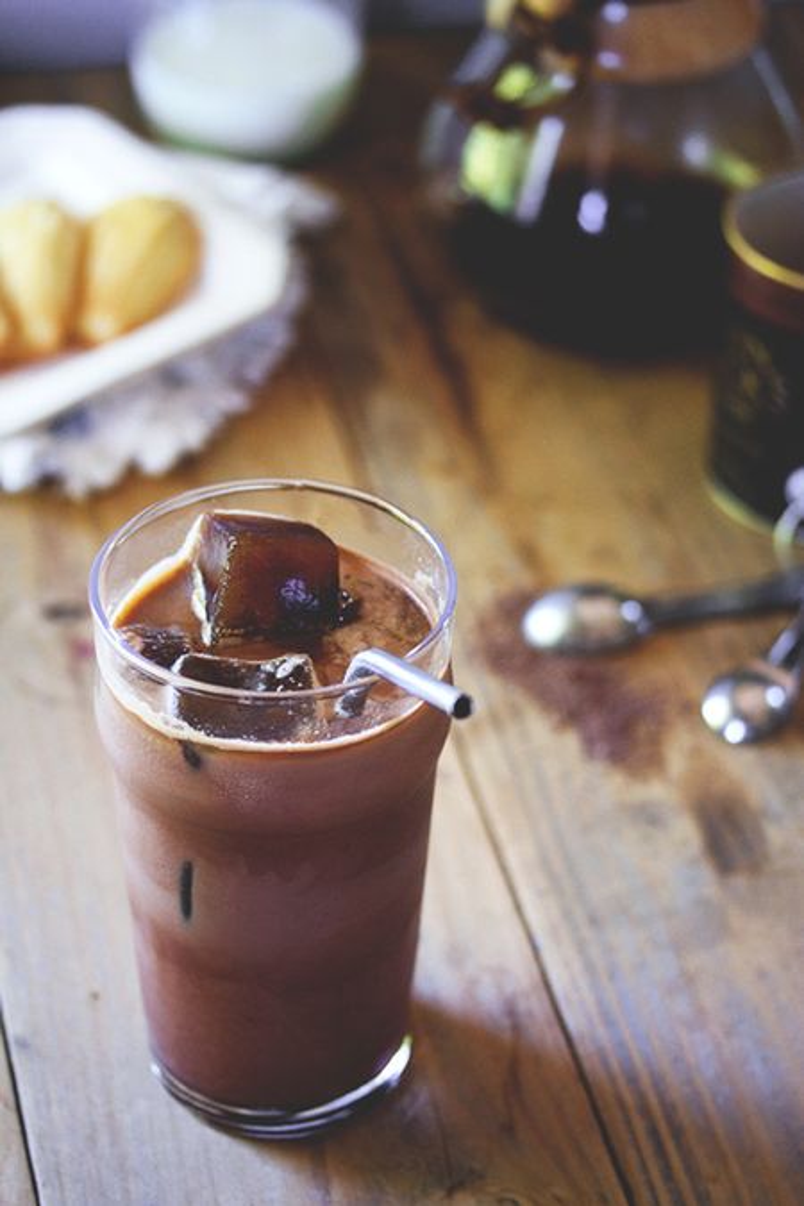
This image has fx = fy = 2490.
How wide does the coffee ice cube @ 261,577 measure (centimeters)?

3.5 cm

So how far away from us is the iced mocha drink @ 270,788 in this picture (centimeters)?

56.6 cm

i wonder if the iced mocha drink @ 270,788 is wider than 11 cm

nope

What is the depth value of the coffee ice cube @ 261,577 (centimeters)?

58.3 cm

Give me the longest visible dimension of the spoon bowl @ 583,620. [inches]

1.6 in

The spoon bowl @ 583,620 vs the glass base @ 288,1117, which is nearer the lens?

the glass base

